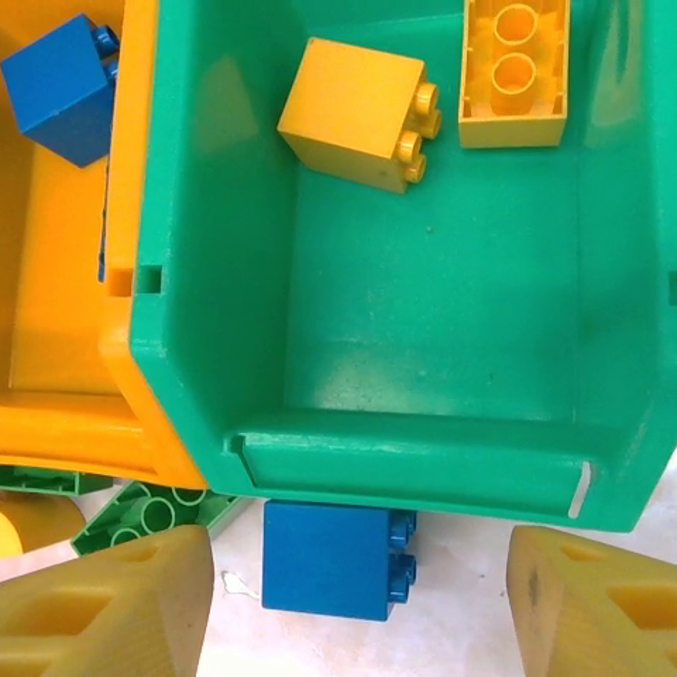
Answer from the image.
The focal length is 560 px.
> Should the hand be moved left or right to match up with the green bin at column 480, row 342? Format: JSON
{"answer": "right"}
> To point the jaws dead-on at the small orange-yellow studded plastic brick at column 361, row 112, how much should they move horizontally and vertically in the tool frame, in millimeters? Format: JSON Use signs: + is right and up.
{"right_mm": 1, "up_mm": 63}
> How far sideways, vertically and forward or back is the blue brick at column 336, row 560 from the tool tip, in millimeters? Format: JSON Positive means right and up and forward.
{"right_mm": -6, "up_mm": -54, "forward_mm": 49}
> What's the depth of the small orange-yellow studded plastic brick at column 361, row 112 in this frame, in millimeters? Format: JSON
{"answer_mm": 169}
